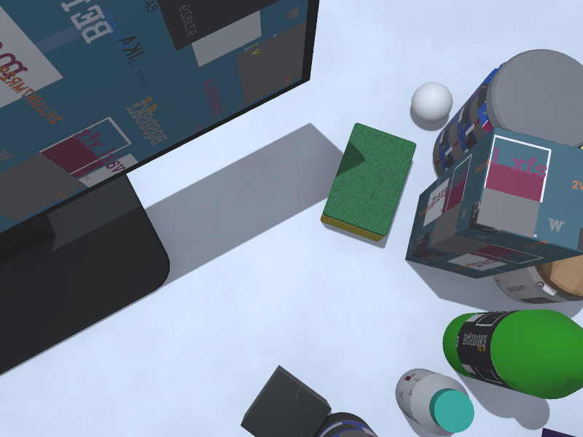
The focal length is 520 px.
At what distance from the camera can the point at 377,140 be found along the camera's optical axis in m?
0.49

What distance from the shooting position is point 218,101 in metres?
0.39

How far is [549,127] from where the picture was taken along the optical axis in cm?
38.1

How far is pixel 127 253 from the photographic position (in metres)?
0.49

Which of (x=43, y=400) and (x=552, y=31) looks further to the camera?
(x=552, y=31)

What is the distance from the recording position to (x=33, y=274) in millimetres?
489

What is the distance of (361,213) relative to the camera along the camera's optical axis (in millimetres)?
478

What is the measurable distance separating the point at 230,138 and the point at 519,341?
32.3 centimetres

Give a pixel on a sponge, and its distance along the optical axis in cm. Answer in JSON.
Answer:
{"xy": [369, 182], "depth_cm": 48.4}

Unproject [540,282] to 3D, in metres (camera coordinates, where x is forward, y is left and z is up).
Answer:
(0.427, -0.202, -0.052)

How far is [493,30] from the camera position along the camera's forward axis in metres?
0.56

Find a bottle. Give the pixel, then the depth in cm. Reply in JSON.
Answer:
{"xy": [434, 401], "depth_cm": 39.3}

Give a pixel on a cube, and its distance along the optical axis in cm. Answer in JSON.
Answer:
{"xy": [286, 408], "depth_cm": 42.9}

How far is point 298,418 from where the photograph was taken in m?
0.43

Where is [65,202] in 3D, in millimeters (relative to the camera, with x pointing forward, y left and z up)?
(416, 179, 13)

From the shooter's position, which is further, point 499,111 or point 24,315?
point 24,315

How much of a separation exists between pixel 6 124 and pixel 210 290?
0.848ft

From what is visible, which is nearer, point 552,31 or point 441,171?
point 441,171

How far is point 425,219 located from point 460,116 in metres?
0.09

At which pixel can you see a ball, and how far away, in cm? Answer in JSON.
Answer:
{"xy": [431, 102], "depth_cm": 50.1}

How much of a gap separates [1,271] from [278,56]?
0.33 m
